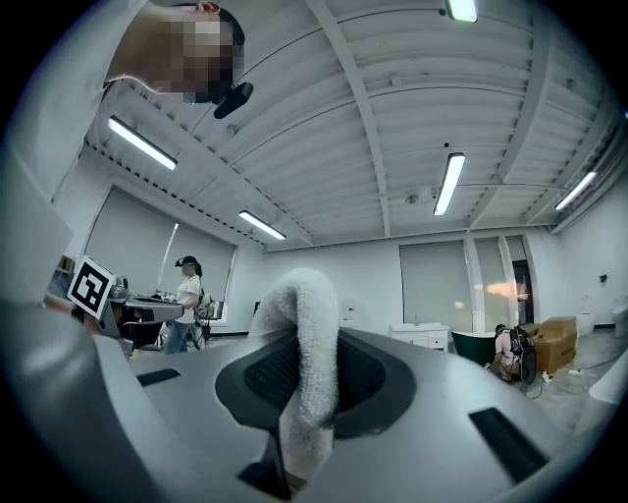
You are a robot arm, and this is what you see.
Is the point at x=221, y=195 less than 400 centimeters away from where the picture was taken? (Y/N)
Y
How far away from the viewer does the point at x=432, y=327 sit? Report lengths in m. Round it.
2.22 meters
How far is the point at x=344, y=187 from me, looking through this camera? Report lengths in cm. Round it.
227 centimeters
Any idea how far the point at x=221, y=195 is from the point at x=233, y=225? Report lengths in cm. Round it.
135 centimeters
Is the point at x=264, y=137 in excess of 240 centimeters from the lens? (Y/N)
N
